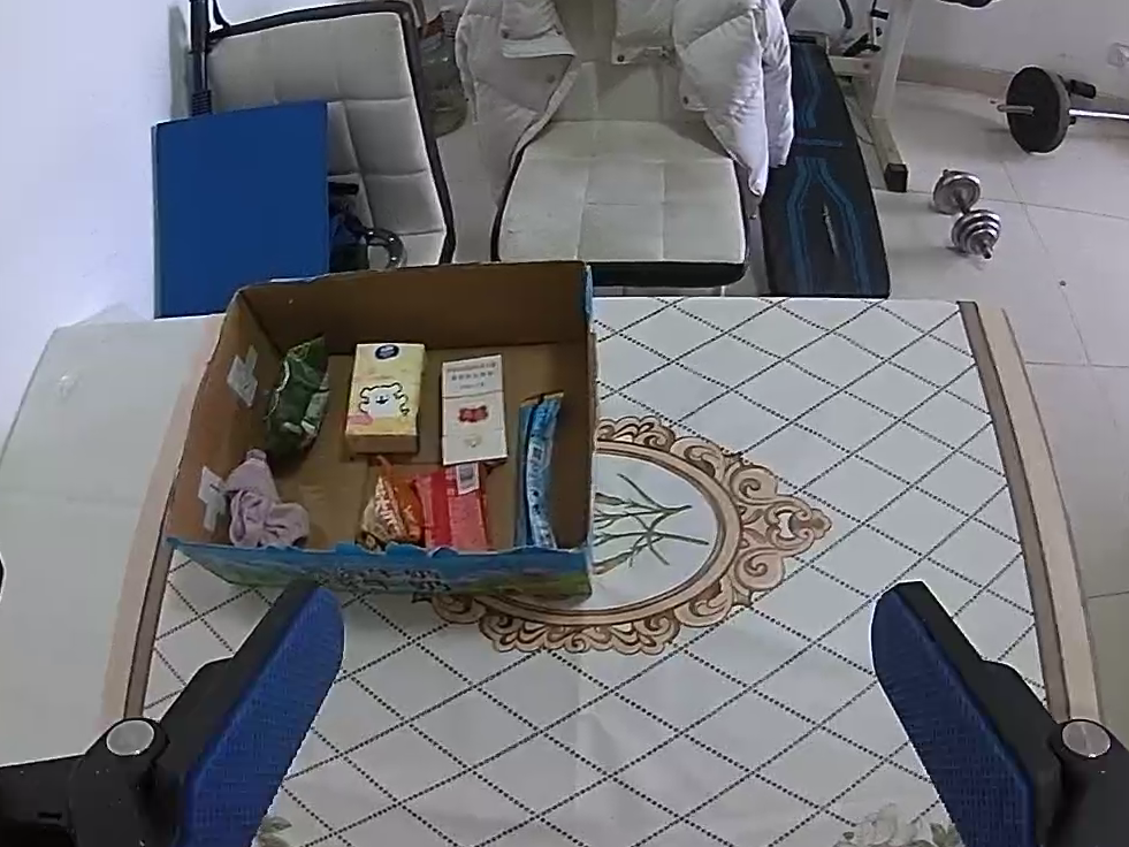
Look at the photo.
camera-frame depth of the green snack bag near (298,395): 59.4 centimeters.
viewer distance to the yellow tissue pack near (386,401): 59.2 centimeters.
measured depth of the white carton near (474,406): 61.7 centimeters.
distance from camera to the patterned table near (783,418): 62.4 centimeters.
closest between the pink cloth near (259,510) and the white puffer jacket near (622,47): The pink cloth.
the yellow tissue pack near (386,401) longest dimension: 10.1 centimeters.
